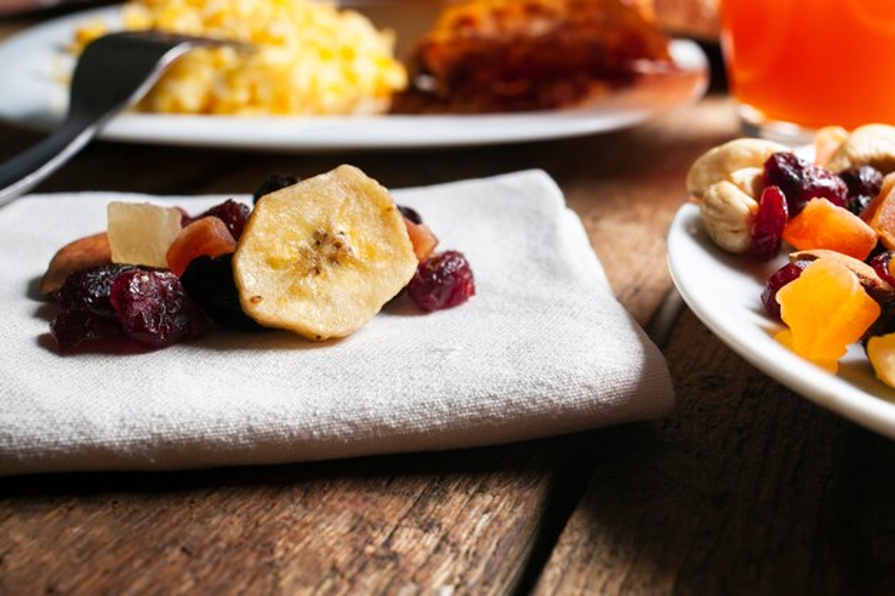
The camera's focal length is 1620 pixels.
- Need depth of the assortment of dried fruit at pixel column 252, row 265 from the camera. Measure in cm. A rough figure will do. Number only.
= 29
- Find which of the dried apricot piece at pixel column 825, row 312 and the cashew nut at pixel column 728, row 162 lies farther from the camera.
= cashew nut
- Tell me the distance between the assortment of dried fruit at pixel column 252, row 265 and the cashew nut at pixel column 728, row 162. Measure in cm. A rough figure will do. Number only.
= 10
- Tell me how far into the scene the dried fruit piece at pixel column 323, row 255 sits, measured from the camera. Measure in cm. A rough figure will do. Number only.
= 30
- Estimate the distance between the camera and the point at column 438, row 418. Measure in cm. A rough figure will do. Number only.
= 27
